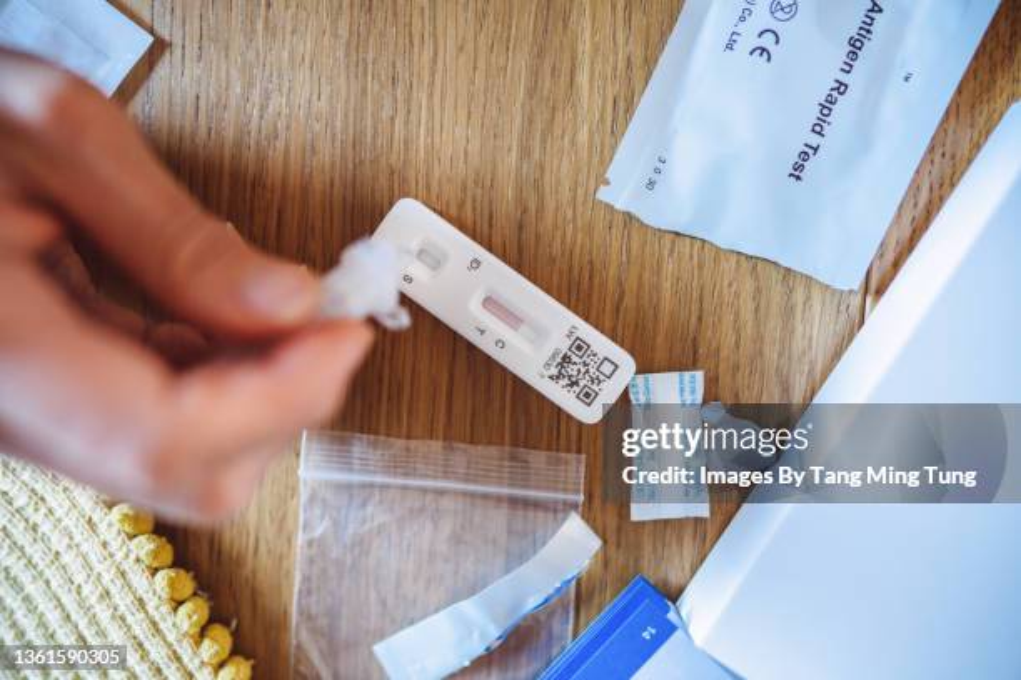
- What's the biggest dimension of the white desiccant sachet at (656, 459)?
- Probably 0.036 m.
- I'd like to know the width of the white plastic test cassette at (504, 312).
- Approximately 0.020 m.
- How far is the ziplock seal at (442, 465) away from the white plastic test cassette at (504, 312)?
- Somewhere around 0.041 m.
